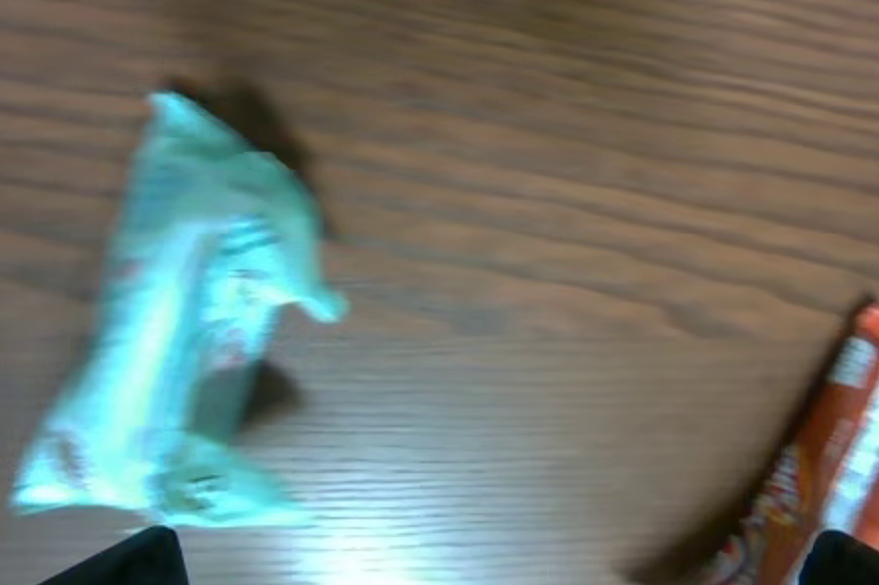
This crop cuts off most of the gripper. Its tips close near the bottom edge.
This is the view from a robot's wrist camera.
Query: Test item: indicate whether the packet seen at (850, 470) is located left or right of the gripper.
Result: Right.
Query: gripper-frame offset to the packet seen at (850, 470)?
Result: Right by 13.5 cm; down by 7.8 cm; forward by 12.4 cm.
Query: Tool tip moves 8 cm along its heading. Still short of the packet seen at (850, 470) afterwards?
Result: Yes.
